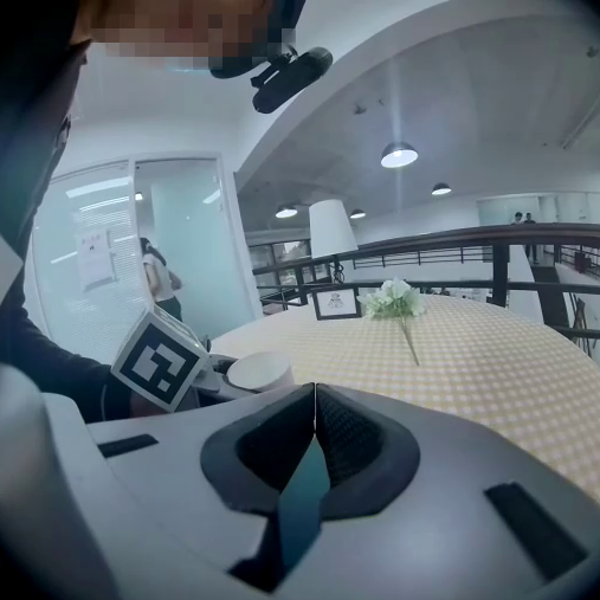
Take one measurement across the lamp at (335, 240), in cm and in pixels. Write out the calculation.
Physical span ≈ 13.9 cm
Edge pixels: (311, 243), (354, 239)
Span in pixels = √((354 - 311)² + (243 - 239)²) = 43 px
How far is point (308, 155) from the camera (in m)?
2.961
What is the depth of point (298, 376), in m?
0.325
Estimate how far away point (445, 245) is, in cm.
65.1
